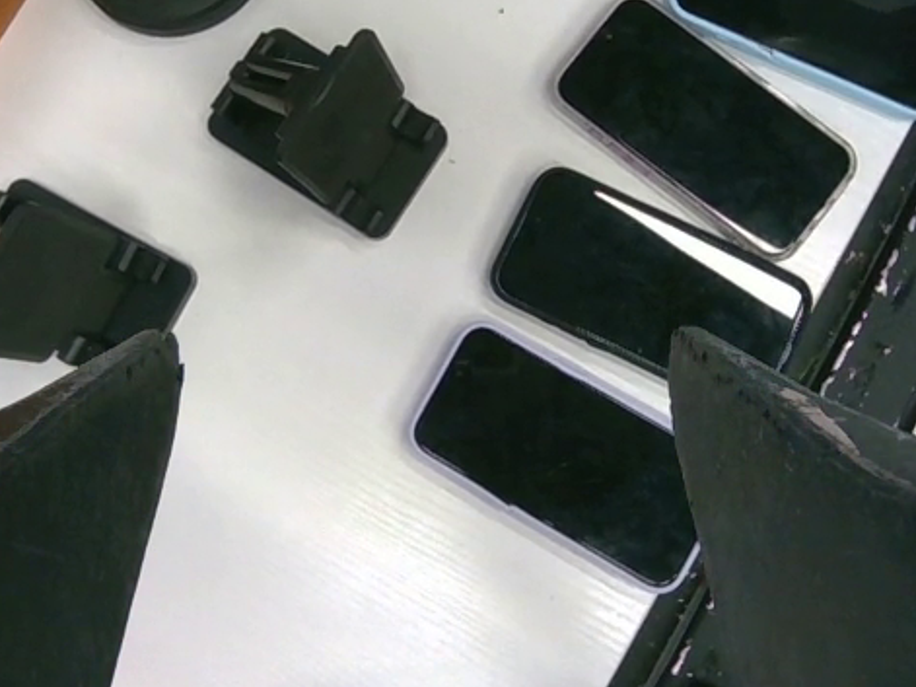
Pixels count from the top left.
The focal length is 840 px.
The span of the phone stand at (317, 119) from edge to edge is 7 centimetres.
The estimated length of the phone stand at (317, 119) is 11 centimetres.
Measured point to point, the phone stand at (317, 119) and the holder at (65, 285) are 14 centimetres apart.
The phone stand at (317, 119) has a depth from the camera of 35 centimetres.
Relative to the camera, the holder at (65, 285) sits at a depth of 38 centimetres.
